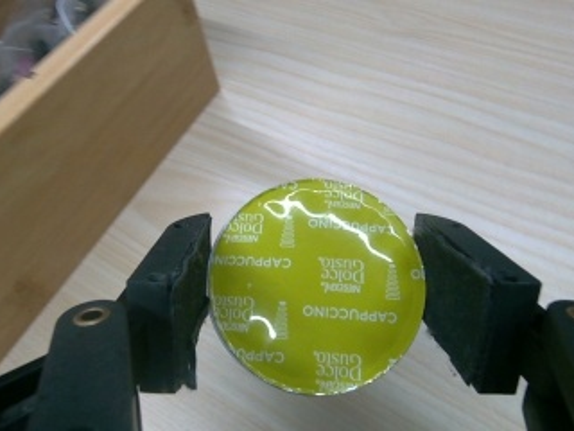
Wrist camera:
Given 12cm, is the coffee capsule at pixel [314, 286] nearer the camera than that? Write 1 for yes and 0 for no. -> 1
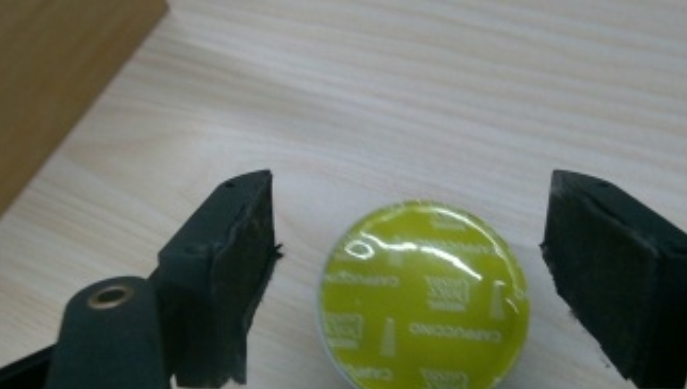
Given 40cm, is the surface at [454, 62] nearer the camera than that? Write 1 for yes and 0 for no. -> 1
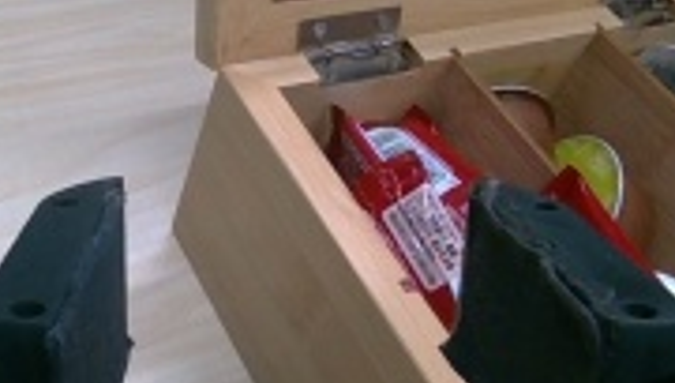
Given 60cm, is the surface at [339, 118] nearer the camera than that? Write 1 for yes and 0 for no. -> 1
